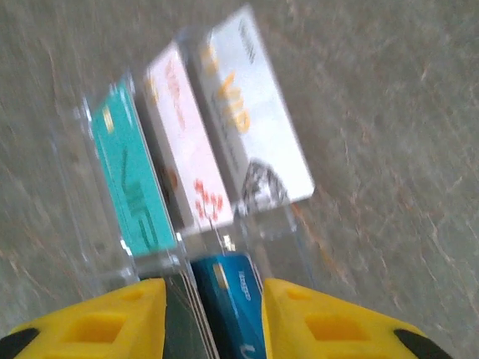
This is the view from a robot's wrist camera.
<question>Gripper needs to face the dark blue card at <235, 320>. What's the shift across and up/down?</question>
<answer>The move is 0.9 cm right and 5.8 cm down.</answer>
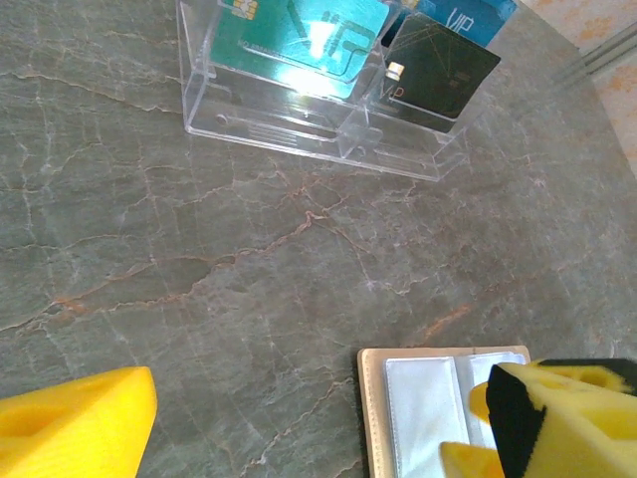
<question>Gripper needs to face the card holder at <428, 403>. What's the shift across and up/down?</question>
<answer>The move is 6.0 cm right and 10.0 cm down.</answer>
